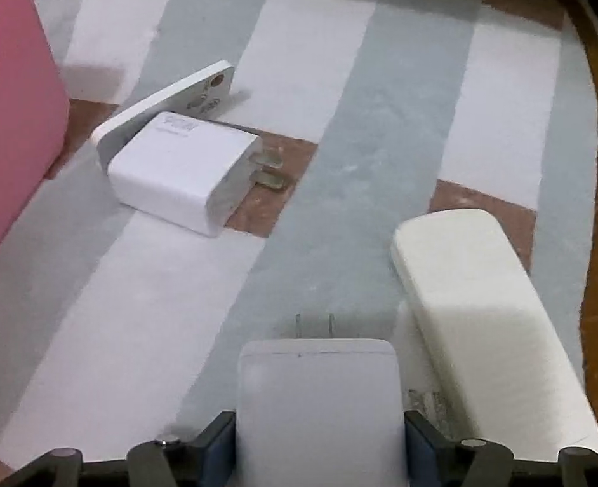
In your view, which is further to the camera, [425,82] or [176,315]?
[425,82]

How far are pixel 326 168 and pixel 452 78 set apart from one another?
95 mm

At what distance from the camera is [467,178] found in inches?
8.87

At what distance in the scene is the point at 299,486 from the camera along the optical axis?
110 millimetres

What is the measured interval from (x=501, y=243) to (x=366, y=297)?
6.3 cm

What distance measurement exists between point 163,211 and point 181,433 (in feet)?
0.323

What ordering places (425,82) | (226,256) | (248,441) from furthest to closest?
(425,82), (226,256), (248,441)

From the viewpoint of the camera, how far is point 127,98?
0.885 feet

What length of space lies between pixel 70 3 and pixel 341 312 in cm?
29.8

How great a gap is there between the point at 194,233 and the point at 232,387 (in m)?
0.076

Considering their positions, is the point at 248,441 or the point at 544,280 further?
the point at 544,280

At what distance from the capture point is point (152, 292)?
194 mm

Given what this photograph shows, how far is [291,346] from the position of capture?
12.8 centimetres

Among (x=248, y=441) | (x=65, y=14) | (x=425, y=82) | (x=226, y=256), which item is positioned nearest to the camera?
(x=248, y=441)

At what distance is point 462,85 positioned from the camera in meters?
0.245

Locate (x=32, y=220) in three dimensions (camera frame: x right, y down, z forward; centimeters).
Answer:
(-14.0, -1.7, 21.9)

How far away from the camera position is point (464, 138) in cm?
23.5

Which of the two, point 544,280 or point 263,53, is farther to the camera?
point 263,53

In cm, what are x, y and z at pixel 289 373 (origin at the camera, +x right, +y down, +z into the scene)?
(-0.3, 3.5, 12.3)

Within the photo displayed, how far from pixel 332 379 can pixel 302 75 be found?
0.632 ft

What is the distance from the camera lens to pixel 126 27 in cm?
28.2

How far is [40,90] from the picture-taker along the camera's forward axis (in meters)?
0.215

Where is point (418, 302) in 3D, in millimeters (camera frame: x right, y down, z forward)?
(46, 22, 176)
